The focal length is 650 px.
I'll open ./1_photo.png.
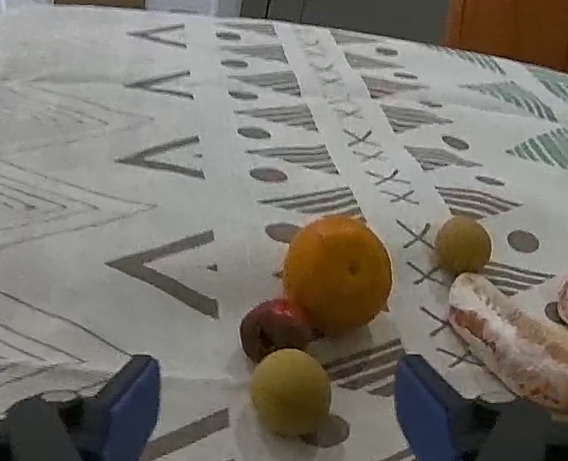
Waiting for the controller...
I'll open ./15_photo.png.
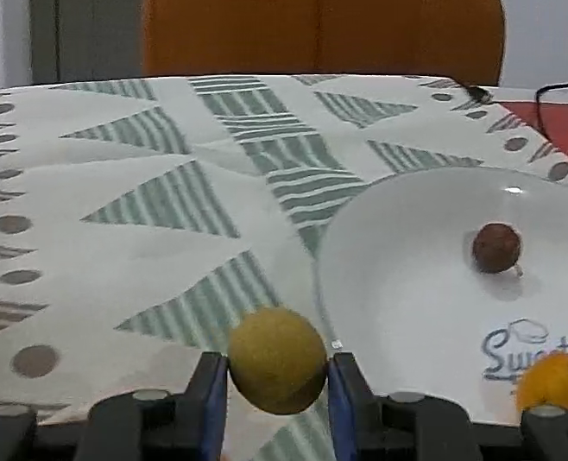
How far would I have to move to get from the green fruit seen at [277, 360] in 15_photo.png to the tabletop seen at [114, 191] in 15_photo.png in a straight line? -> The vector from the green fruit seen at [277, 360] in 15_photo.png to the tabletop seen at [114, 191] in 15_photo.png has a length of 22.4 centimeters.
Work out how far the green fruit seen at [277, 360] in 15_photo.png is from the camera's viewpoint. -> The photo places the green fruit seen at [277, 360] in 15_photo.png at a depth of 13.6 centimeters.
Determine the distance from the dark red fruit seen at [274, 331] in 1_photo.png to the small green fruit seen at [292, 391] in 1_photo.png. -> The 3D distance between the dark red fruit seen at [274, 331] in 1_photo.png and the small green fruit seen at [292, 391] in 1_photo.png comes to 2.7 centimeters.
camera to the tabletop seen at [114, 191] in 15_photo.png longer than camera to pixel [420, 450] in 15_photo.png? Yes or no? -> yes
